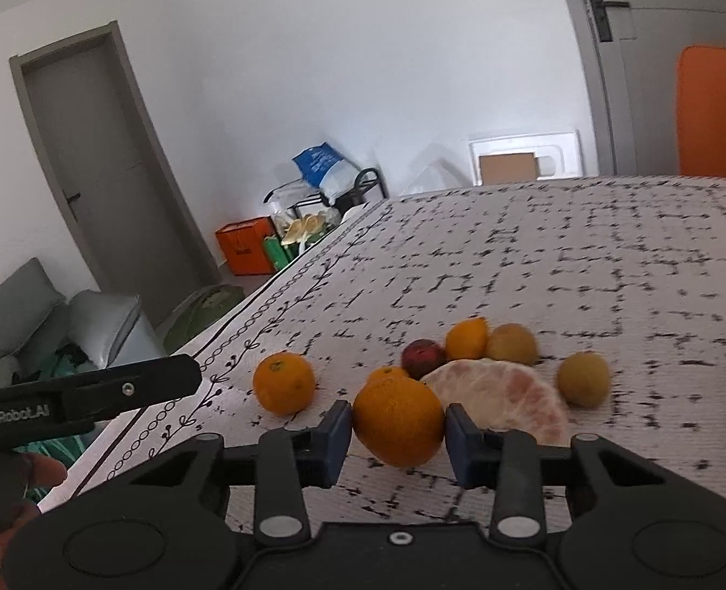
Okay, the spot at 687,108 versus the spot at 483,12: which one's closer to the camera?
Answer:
The spot at 687,108
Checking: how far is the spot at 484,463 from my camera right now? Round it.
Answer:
9 centimetres
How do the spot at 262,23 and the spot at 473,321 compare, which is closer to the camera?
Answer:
The spot at 473,321
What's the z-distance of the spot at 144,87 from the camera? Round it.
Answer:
225 centimetres
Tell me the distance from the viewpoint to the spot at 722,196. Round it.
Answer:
27 centimetres
